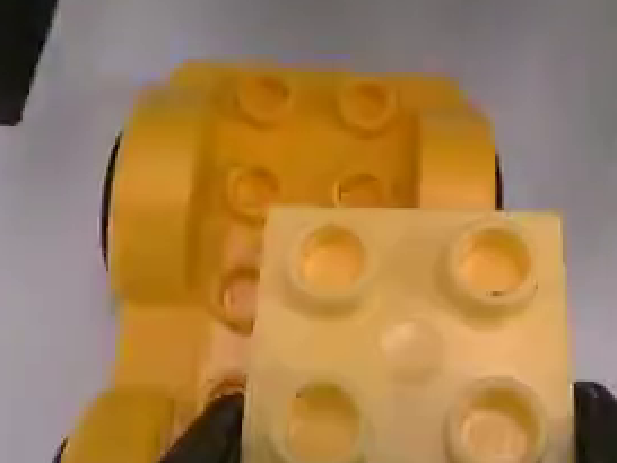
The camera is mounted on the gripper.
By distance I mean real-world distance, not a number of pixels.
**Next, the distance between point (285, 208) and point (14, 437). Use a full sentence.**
Measured in 3D, the distance from point (285, 208) to point (14, 437) is 0.08 m.

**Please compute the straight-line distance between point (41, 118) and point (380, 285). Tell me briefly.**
distance from point (41, 118) to point (380, 285) is roughly 0.10 m

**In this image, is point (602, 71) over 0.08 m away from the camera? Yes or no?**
yes

